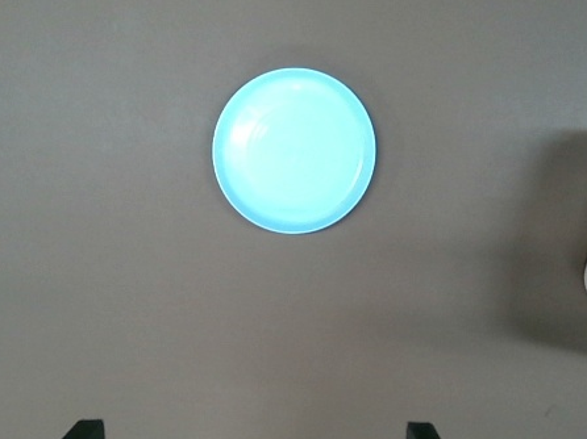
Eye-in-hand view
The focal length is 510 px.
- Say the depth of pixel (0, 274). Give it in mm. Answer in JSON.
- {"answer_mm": 630}
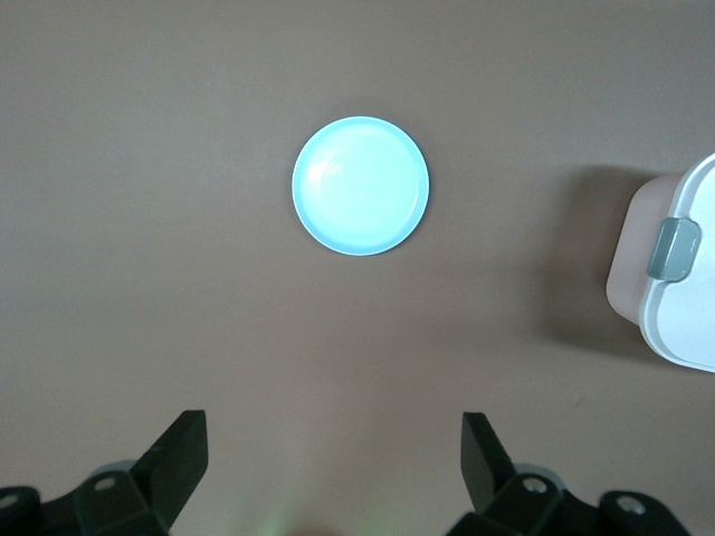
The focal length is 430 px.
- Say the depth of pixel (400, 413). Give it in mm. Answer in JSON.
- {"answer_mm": 652}
